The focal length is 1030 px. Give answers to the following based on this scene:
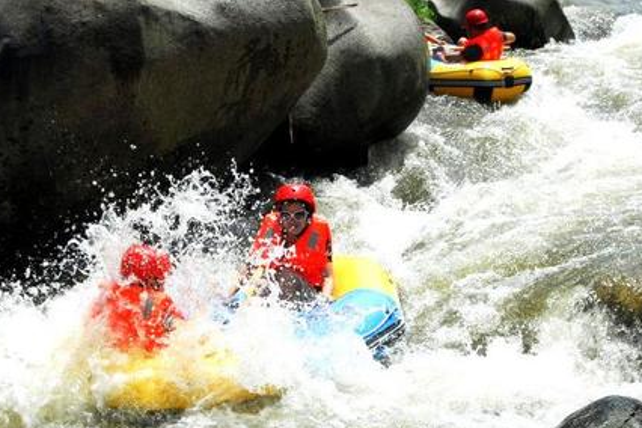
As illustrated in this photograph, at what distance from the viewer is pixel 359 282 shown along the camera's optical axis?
645 centimetres

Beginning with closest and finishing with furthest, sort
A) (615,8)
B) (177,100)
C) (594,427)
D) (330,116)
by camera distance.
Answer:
(594,427) → (177,100) → (330,116) → (615,8)

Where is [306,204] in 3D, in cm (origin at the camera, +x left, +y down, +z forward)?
(9, -6, 639)

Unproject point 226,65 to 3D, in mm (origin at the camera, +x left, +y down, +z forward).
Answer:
(661, -1041, 7249)

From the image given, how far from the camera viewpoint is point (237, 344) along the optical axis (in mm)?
5625

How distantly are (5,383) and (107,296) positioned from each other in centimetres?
71

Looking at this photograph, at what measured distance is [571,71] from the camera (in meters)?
12.7

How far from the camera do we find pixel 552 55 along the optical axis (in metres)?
13.9

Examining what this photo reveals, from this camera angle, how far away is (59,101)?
21.4 ft

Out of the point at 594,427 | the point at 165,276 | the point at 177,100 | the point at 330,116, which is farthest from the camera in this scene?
the point at 330,116

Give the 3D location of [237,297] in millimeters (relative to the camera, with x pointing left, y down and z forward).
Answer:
(488, 488, 6015)

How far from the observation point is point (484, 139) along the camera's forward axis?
999 centimetres

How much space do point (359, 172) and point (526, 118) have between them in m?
2.39

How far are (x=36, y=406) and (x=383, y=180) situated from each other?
4509 mm

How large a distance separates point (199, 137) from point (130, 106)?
2.55 feet

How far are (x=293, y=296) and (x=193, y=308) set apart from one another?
0.60m

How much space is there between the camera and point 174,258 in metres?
6.75

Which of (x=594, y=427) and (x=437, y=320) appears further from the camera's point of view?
(x=437, y=320)

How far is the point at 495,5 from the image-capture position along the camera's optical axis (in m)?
14.3

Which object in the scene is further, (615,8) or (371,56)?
(615,8)

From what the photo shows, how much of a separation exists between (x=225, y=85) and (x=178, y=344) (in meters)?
2.45

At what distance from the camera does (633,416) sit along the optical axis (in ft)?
9.36

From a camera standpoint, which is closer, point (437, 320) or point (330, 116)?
point (437, 320)
